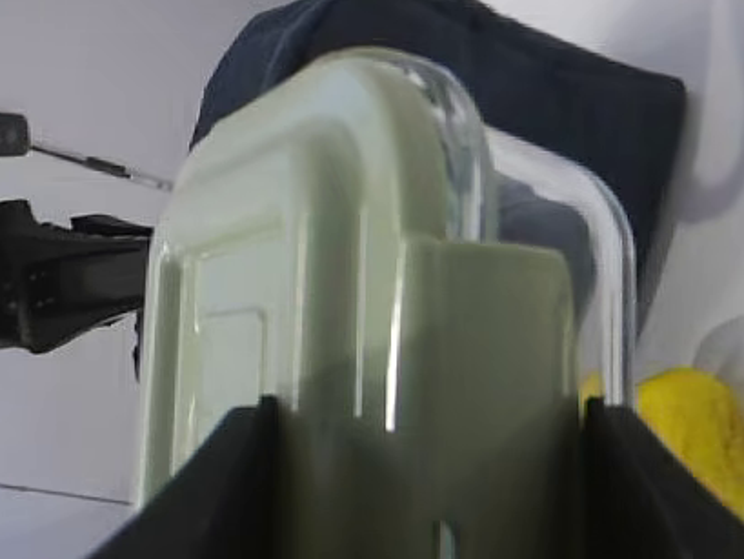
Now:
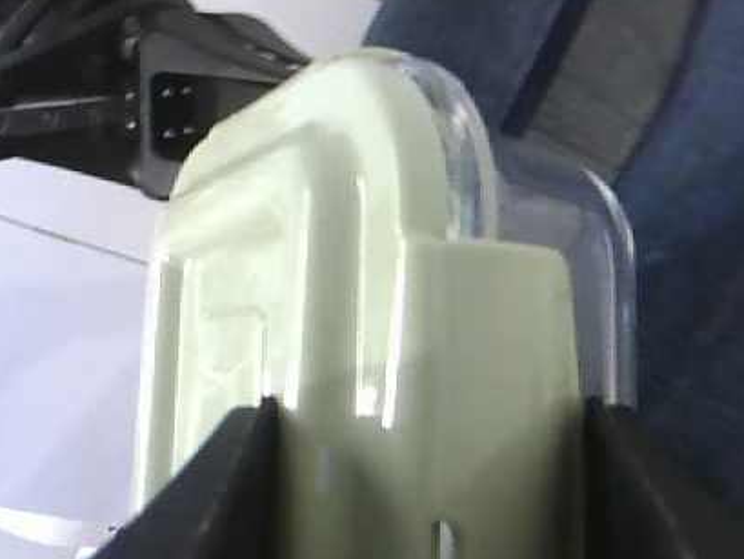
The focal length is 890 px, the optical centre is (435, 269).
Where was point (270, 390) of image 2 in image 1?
moved
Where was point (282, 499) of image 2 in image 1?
on the gripper
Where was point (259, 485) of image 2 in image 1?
on the gripper
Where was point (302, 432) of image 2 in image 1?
moved
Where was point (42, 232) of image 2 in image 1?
out of view
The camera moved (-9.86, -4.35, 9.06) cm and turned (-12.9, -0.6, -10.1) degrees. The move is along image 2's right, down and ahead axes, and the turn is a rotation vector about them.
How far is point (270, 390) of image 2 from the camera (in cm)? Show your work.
In image 1: it moved, so can't triangulate
Estimated depth ≈ 12.0 cm
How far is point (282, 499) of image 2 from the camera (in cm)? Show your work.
In image 1: it moves with the camera, so can't triangulate
Estimated depth ≈ 10.7 cm
